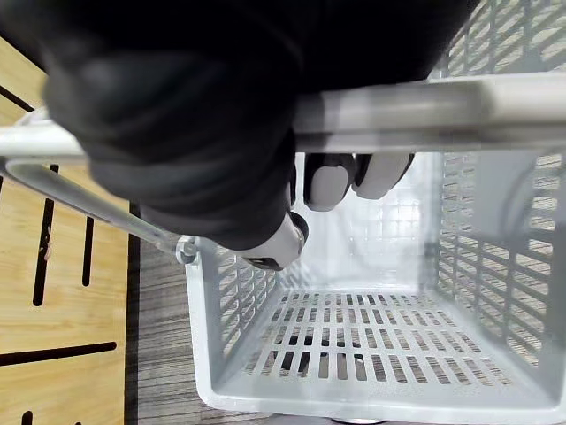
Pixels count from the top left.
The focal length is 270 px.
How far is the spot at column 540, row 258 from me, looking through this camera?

About 187 mm

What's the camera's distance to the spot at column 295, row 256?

About 113 mm

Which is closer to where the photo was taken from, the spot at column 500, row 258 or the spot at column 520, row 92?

The spot at column 520, row 92

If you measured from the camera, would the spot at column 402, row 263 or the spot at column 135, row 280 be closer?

The spot at column 402, row 263

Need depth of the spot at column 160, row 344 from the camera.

About 732 mm

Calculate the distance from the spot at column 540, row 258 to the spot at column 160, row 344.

About 804 mm

